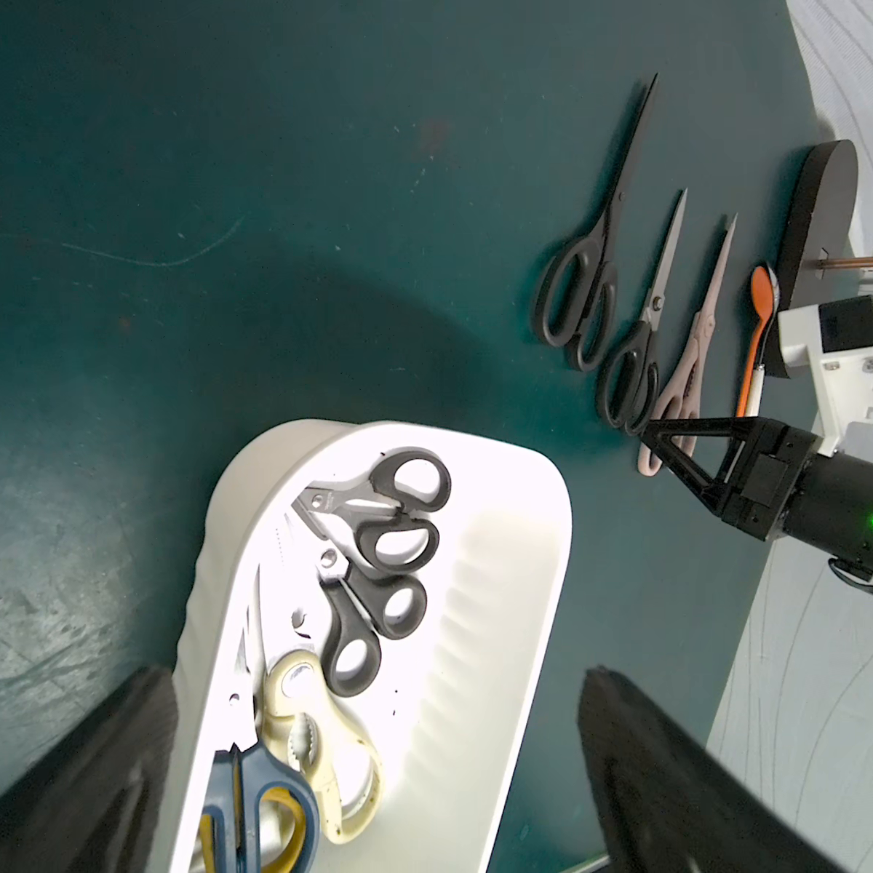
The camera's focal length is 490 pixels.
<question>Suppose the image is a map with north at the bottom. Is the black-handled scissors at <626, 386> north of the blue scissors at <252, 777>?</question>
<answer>no</answer>
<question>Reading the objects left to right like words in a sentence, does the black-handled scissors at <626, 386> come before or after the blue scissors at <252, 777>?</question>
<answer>after</answer>
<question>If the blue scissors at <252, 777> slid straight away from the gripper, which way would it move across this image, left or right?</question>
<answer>left</answer>
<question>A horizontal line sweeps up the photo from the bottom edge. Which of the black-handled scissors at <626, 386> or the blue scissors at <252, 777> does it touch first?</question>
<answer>the blue scissors</answer>
